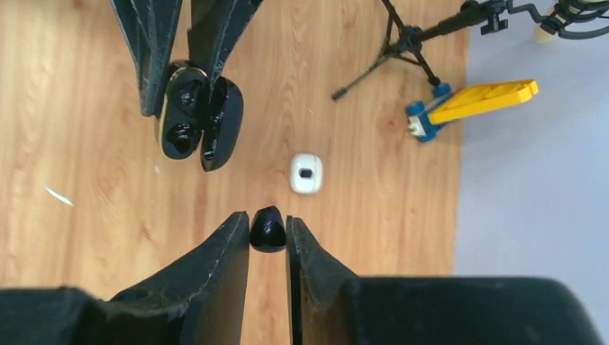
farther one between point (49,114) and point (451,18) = point (451,18)
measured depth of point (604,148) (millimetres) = 493
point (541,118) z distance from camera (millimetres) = 563
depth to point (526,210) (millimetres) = 572
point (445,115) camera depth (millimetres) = 558
